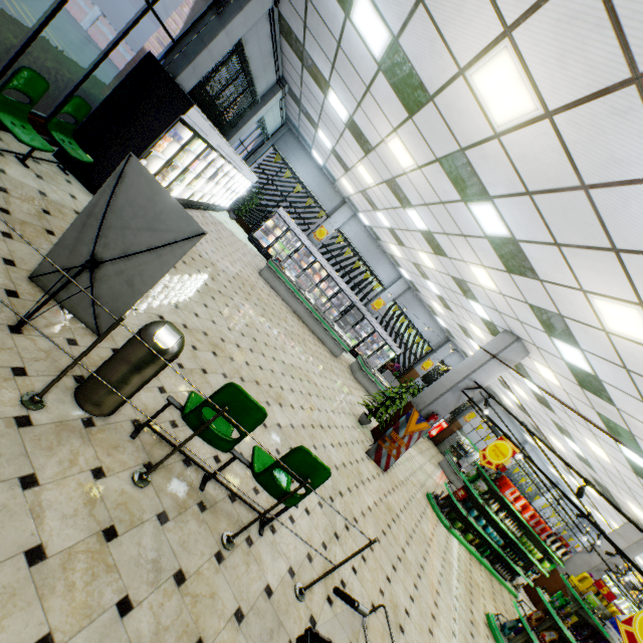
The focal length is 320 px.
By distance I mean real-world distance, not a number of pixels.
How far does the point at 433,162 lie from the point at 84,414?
6430 mm

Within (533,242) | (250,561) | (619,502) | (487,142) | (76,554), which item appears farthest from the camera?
(619,502)

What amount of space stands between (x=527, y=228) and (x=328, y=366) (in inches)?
302

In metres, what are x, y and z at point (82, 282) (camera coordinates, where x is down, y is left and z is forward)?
(-0.38, 2.32, 3.13)

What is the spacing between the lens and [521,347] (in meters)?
8.85

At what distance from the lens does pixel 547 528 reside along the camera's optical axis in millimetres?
10000

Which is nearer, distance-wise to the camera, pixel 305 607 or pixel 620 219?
pixel 305 607

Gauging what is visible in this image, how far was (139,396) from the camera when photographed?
328cm

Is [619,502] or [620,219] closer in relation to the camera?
[620,219]

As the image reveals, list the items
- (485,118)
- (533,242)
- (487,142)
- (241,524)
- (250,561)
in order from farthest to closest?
(533,242)
(487,142)
(485,118)
(241,524)
(250,561)

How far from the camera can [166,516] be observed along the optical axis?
8.66ft

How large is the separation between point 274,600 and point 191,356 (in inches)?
118

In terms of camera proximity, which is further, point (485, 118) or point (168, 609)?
point (485, 118)

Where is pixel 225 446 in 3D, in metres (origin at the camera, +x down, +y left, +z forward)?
(1.10, 0.84, 2.82)

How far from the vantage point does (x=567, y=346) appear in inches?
262

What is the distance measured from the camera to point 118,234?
2.92 metres

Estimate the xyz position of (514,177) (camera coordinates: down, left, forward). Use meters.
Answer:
(-1.96, -2.63, 4.38)

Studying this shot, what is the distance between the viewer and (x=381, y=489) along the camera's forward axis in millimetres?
7250

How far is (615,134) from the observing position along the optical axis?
113 inches

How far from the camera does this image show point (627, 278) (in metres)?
3.94

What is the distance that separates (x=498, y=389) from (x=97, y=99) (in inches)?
763

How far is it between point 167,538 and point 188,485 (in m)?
0.53

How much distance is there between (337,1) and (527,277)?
5615 mm
